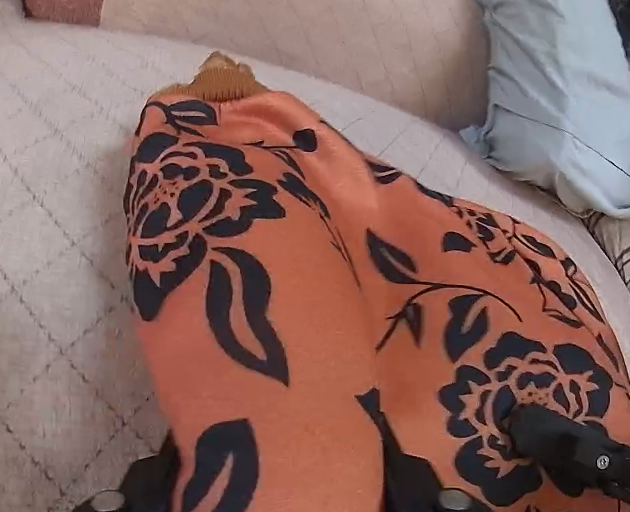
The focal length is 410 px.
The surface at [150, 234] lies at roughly 122mm from the camera.
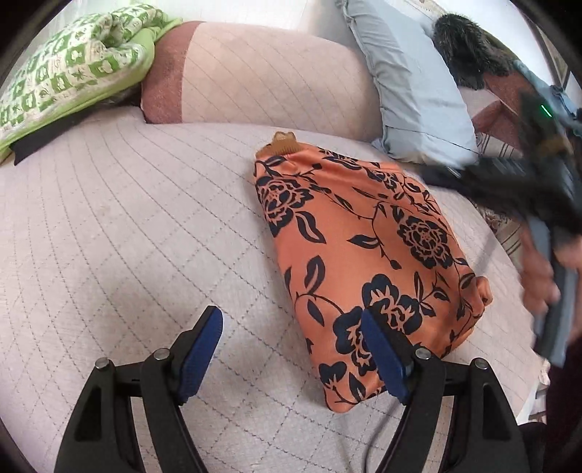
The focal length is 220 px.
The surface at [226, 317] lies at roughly 172mm from the camera.
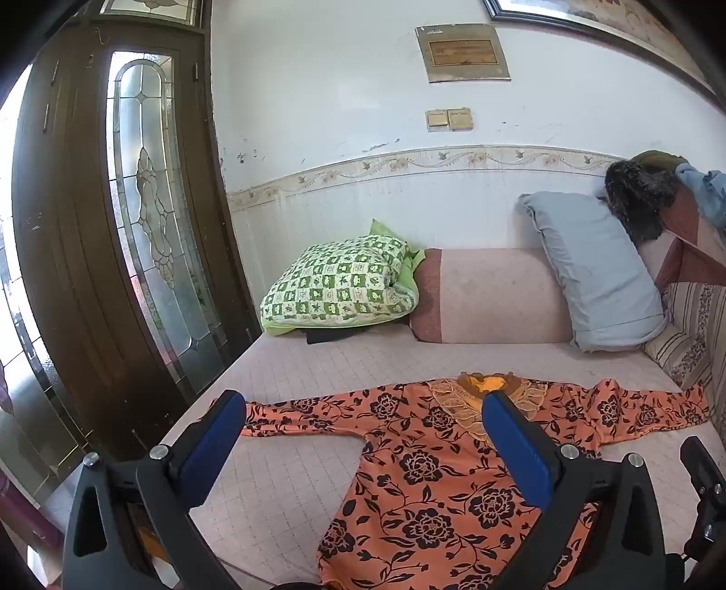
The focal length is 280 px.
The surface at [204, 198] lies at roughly 1096mm from the camera.
